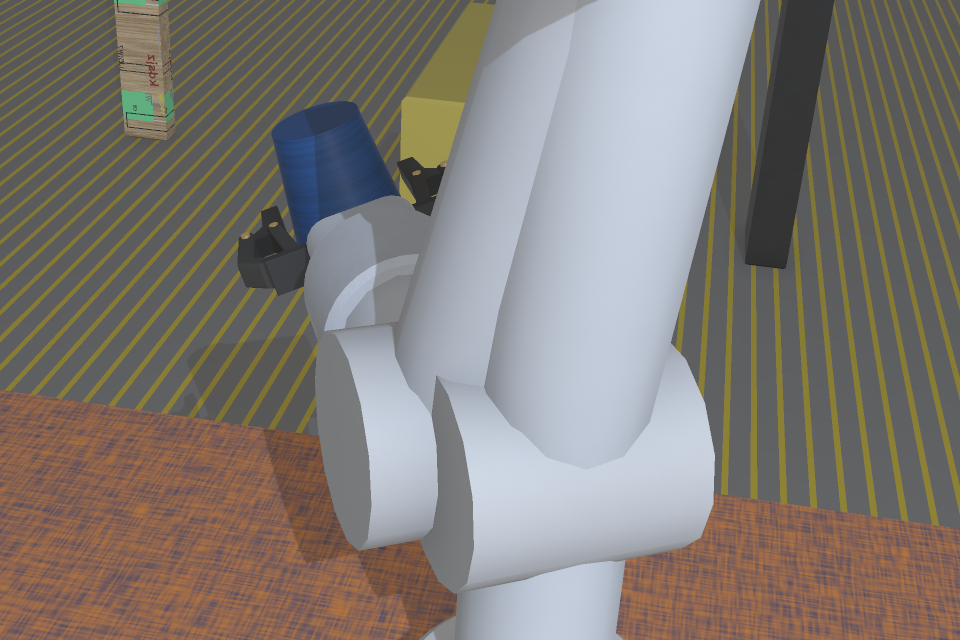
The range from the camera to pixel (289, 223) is 2.457 m.
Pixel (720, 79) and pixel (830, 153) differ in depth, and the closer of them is pixel (720, 79).
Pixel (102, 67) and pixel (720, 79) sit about 2.998 m from each other.
